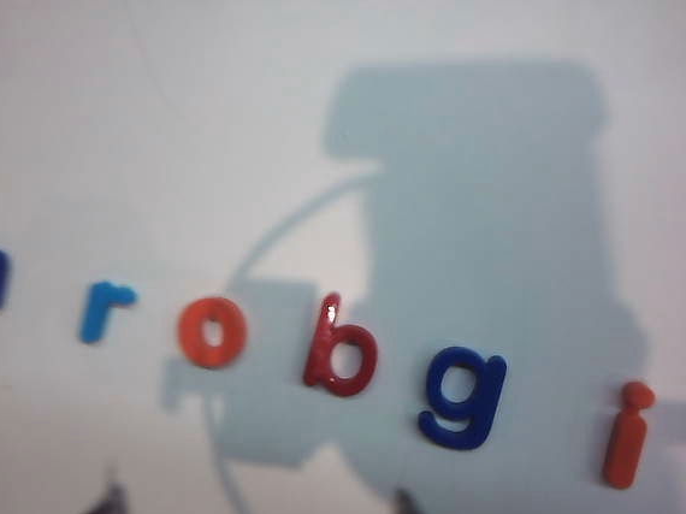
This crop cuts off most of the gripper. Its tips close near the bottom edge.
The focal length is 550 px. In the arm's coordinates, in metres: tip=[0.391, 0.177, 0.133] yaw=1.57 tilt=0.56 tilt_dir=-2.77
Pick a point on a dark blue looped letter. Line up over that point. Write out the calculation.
Dark blue looped letter: at (478, 408)
Going straight down, the gripper lands at: (344, 389)
Error right in the picture ≈ 0.043 m
Error up in the picture ≈ -0.003 m
Picture right, in the arm's axes = (cos(yaw), sin(yaw)) = (cos(1.57), sin(1.57)) = (0.001, 1.000)
Picture up, in the arm's axes = (-sin(yaw), cos(yaw)) = (-1.000, 0.001)
Move = error right · picture right + error up · picture up = 0.043 · (0.001, 1.000) + (-0.003) · (-1.000, 0.001) = (0.003, 0.043) m
Goal = tip + move = (0.391, 0.177) + (0.003, 0.043) = (0.394, 0.220) m
Distance to move = √(0.003² + 0.043²) = 0.043 m
Lined up before moving (within 0.02 m)? 0.043 ≥ 0.02, so no
